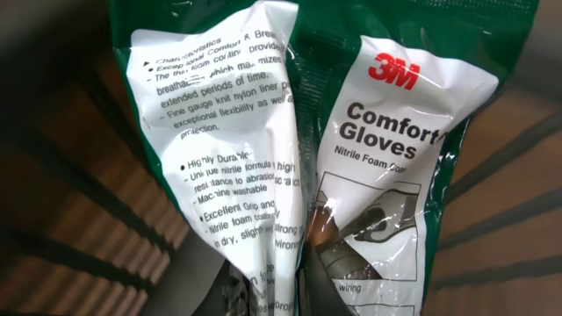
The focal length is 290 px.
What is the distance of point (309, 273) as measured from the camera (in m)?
0.07

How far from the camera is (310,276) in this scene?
0.222ft

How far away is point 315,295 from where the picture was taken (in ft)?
0.20

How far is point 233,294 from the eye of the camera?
0.06 m
